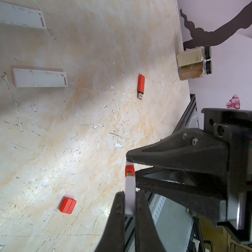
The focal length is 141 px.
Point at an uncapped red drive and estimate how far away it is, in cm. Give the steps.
Location: (140, 85)
Edge pixels: (139, 98), (141, 74)
Apparent size = sqrt((141 - 139)^2 + (98 - 74)^2) = 24 px
Real size ≈ 5.4 cm
Distance = focal length * real size / apparent size = 141 * 5.4 / 24 = 31.7 cm
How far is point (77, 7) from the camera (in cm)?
20.3
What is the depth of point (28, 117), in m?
0.158
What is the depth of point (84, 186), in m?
0.216
